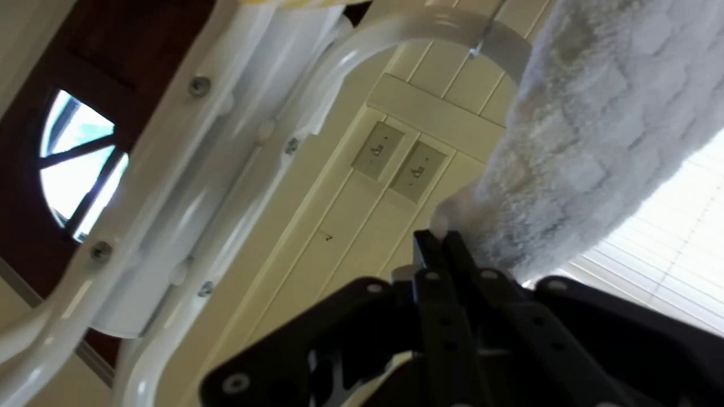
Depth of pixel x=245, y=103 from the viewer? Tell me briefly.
The camera sees pixel x=245, y=103 at a depth of 18cm.

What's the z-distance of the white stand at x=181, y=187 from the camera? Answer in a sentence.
In camera coordinates, the white stand at x=181, y=187 has a depth of 18cm.

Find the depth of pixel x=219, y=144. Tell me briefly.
The estimated depth of pixel x=219, y=144 from the camera is 18cm.

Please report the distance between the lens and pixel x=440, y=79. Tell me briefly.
The depth at pixel x=440, y=79 is 88cm.

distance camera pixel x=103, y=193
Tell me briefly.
The camera is separated from pixel x=103, y=193 by 110cm.

